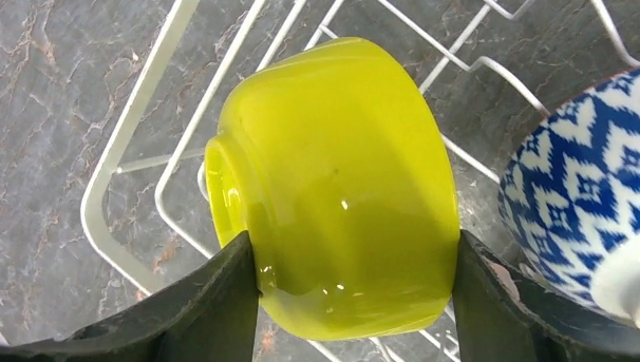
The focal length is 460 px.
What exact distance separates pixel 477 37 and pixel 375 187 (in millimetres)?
151

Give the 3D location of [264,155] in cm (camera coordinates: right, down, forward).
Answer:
(-1.5, -0.7, 12.7)

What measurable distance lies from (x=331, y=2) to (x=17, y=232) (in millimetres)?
336

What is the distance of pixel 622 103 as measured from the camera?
0.13 metres

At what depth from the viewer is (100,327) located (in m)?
0.08

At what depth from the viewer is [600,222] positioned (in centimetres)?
13.5

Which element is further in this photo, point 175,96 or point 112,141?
point 112,141

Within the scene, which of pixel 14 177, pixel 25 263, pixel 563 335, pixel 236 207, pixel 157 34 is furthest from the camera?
pixel 25 263

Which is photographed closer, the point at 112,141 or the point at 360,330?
the point at 360,330

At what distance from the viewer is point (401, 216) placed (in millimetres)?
122

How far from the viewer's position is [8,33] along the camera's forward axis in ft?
1.14

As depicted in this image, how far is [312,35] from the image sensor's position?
10.39 inches

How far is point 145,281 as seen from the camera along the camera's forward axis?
37.1cm

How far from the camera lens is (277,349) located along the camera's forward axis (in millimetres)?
343

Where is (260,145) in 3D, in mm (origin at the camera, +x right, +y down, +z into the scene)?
(-16, -10, 129)

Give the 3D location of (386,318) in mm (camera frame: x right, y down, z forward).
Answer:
(20, 41, 134)

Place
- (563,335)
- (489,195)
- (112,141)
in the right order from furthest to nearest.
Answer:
(112,141), (489,195), (563,335)

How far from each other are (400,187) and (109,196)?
0.976ft

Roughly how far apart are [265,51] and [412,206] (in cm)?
18.7

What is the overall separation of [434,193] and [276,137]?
46 mm

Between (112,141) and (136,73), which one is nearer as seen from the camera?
(136,73)

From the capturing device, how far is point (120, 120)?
1.095 feet

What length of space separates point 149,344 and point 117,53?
11.55 inches
